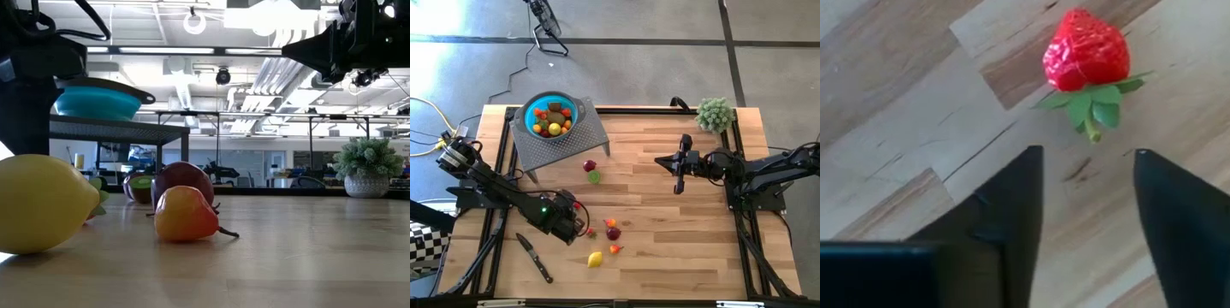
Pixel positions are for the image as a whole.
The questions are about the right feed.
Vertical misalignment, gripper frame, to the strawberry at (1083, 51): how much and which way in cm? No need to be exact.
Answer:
3 centimeters up.
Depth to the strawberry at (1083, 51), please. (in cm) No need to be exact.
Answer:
Approximately 13 centimeters.
